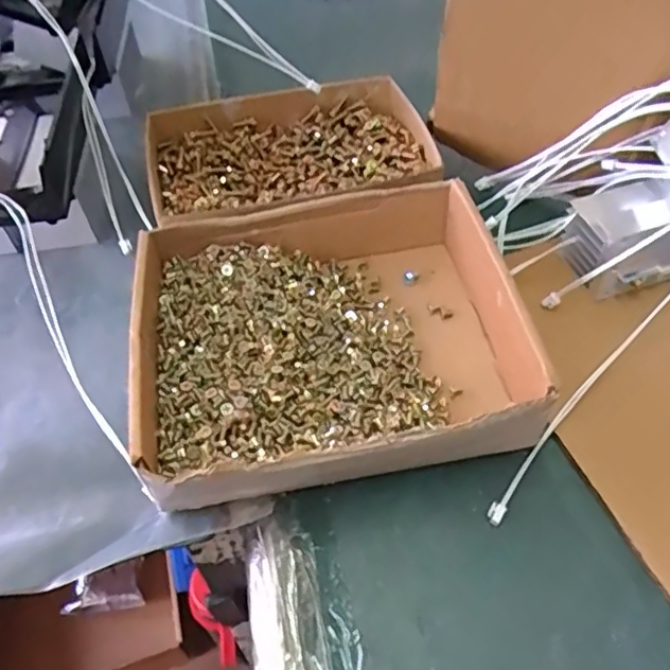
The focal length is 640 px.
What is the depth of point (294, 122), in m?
0.465
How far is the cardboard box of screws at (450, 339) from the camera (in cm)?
37.9
